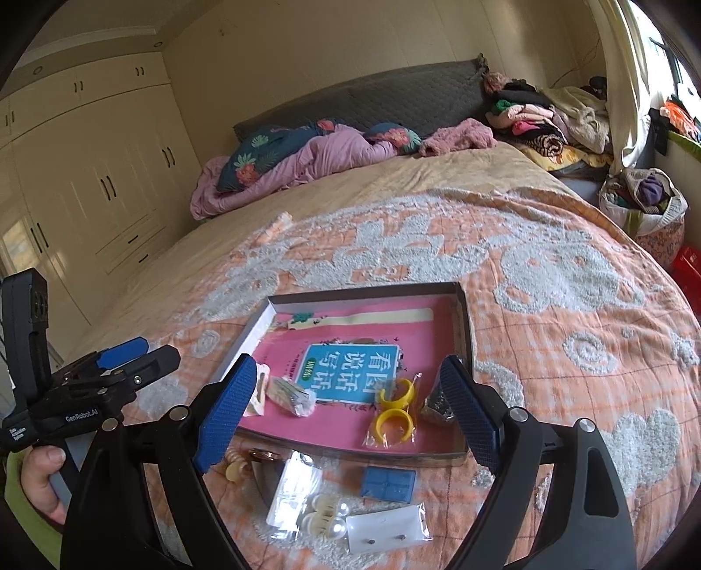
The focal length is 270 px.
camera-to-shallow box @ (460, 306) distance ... 31.8 centimeters
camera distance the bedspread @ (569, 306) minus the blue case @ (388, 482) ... 9.1 centimeters
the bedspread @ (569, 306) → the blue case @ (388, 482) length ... 31.0 centimeters
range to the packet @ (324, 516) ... 16.2 centimeters
